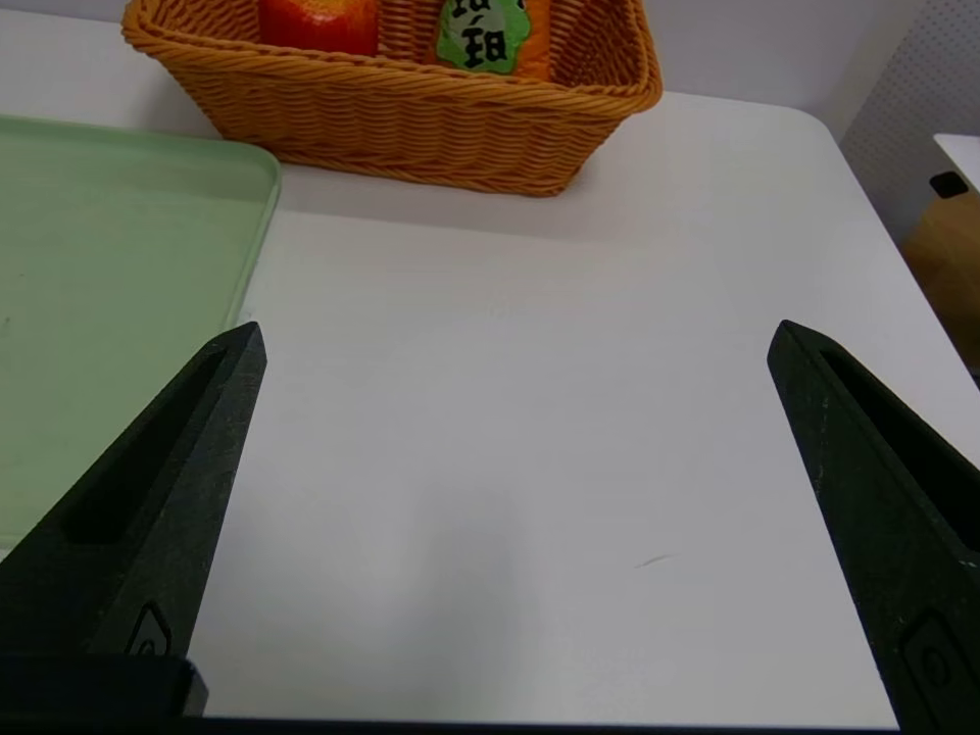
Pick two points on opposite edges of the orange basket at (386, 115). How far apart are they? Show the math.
Actual size: about 26.0 cm
Edges: (193, 98), (658, 98)
Size in the image = 658 - 193 = 465 px
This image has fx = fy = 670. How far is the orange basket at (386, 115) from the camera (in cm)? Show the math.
Depth = focal length * actual size / size in the image = 670 * 26.0 / 465 = 37.5 cm
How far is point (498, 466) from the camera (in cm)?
29.7
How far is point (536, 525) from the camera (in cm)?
28.0
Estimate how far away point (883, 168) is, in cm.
145.0
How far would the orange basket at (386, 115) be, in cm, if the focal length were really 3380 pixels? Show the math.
Depth = focal length * actual size / size in the image = 3380 * 26.0 / 465 = 189.0 cm
